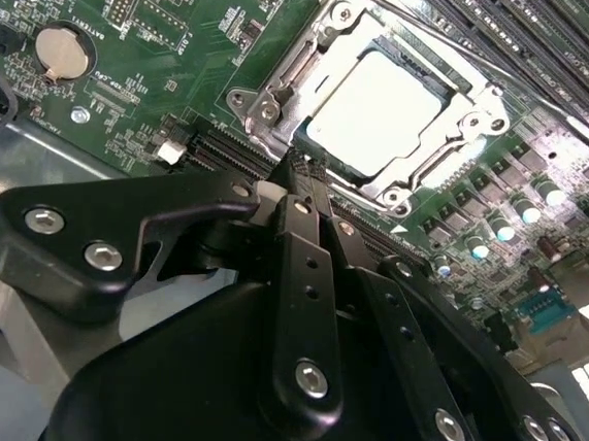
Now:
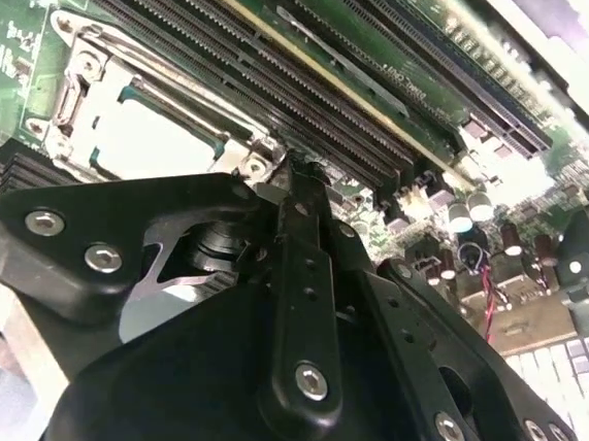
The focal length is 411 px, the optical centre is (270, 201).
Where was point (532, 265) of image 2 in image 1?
out of view
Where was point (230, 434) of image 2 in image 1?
on the gripper
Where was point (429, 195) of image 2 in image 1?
out of view
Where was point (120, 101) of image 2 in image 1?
[360, 56]
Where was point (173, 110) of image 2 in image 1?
[413, 62]
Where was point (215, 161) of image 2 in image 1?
[436, 116]
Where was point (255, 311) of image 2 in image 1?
on the gripper
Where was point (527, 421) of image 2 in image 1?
on the gripper
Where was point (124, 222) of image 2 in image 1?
on the gripper
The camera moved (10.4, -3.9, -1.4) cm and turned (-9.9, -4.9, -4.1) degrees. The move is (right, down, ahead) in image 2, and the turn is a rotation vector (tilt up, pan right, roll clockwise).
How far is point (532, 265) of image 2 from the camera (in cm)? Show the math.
Same point in image 1: out of view, so can't triangulate
Depth: about 16.9 cm
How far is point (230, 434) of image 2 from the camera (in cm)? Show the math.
Same point in image 1: it moves with the camera, so can't triangulate
Depth: about 5.6 cm
